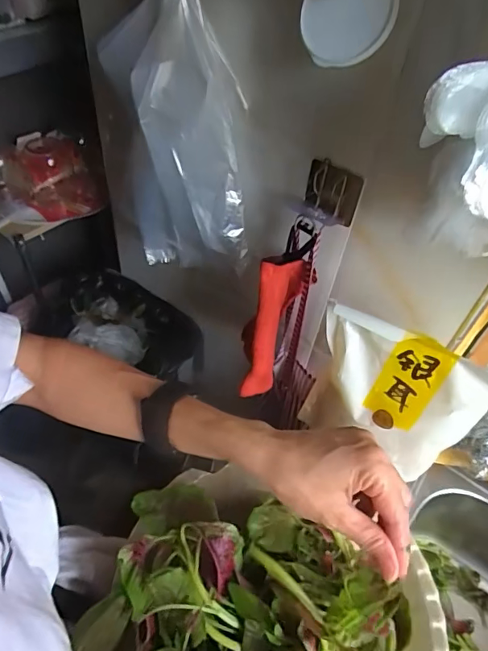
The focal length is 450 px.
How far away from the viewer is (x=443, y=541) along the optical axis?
77.2cm

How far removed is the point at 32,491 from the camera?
36.1 cm

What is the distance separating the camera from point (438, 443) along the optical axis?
0.52m

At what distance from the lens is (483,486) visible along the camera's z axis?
666mm

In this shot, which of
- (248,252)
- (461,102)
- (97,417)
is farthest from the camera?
(248,252)

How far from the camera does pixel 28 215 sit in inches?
30.43

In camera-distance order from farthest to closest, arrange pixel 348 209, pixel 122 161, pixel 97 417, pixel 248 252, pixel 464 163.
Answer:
pixel 122 161, pixel 248 252, pixel 348 209, pixel 97 417, pixel 464 163

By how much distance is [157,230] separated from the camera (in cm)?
66.7

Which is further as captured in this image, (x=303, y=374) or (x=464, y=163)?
(x=303, y=374)

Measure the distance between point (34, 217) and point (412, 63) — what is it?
62.7cm

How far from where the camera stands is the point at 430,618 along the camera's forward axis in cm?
46.2

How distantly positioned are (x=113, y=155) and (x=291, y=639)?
0.71 meters

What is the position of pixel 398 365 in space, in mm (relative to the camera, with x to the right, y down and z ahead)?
(162, 42, 483)

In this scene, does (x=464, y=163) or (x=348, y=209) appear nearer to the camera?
(x=464, y=163)

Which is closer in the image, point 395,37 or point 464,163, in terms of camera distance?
point 464,163

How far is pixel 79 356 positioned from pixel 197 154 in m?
0.30

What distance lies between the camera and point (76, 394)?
382mm

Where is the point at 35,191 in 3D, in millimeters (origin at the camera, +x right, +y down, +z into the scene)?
(-371, -238, 790)

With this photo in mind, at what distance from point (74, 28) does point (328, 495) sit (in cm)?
80.6

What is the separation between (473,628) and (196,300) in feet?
2.28

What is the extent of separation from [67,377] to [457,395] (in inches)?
14.55

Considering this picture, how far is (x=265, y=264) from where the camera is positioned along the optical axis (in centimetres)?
52.1

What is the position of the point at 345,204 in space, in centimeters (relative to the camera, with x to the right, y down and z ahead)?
(11.6, -14.0, 52.1)
